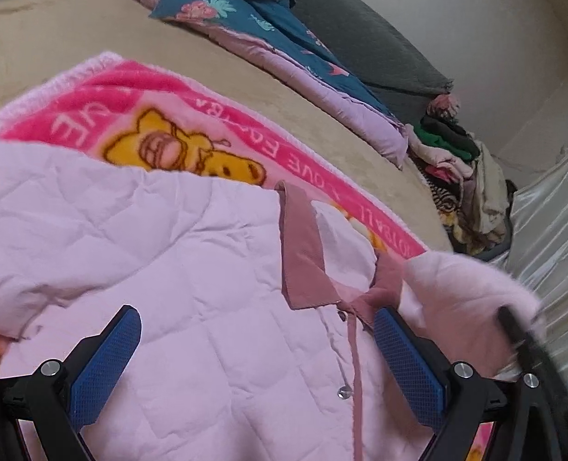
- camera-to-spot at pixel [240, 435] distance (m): 0.161
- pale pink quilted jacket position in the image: [209, 307]
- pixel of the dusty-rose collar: [302, 251]
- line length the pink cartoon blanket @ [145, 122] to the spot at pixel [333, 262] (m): 0.323
